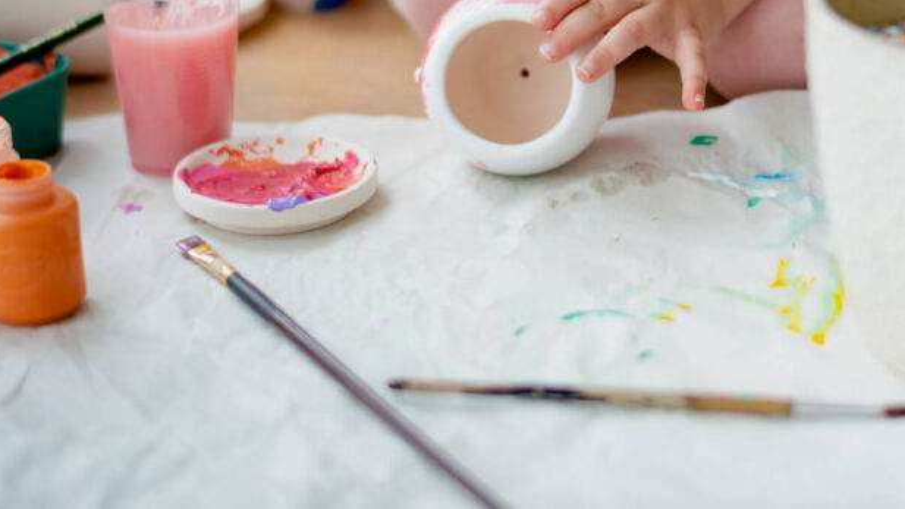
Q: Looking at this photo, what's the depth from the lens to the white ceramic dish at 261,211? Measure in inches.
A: 34.9 in.
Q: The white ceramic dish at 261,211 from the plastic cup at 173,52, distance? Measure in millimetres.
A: 89 mm.
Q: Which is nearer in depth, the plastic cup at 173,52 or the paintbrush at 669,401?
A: The paintbrush.
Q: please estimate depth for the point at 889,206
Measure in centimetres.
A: 75.4 cm.
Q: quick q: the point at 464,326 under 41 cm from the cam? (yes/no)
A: No.
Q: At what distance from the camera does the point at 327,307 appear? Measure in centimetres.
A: 84.5 cm.
